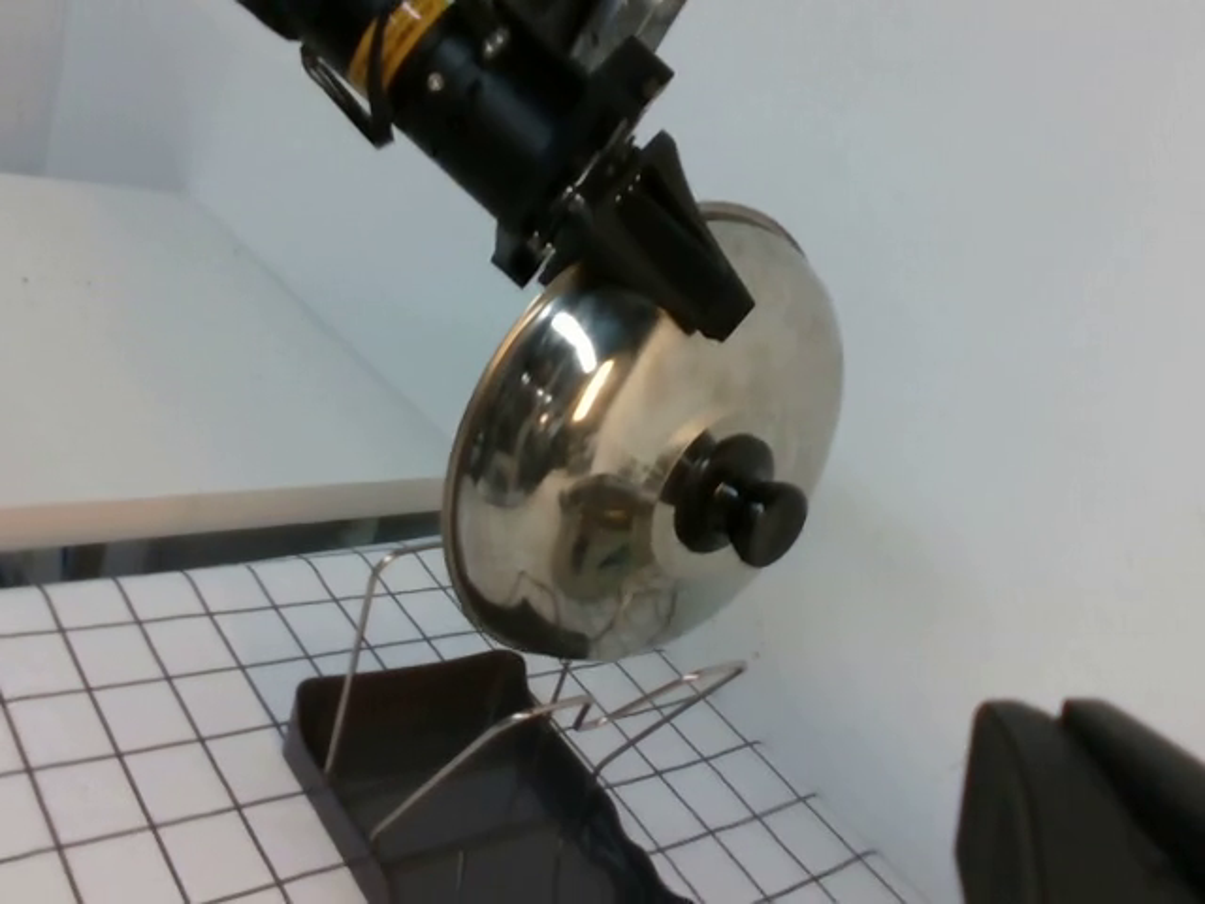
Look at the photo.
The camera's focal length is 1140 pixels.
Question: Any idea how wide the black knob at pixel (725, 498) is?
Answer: approx. 0.054 m

